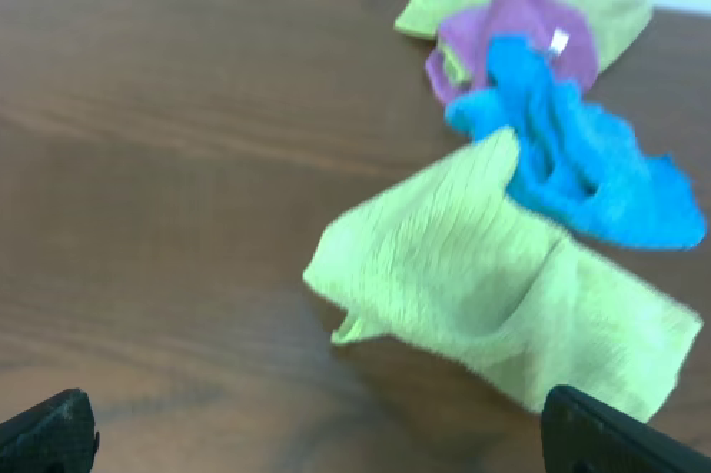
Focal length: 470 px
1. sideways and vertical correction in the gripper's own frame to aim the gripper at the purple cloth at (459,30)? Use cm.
13.4 right, then 8.3 up
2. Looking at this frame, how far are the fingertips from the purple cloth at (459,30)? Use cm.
43.0
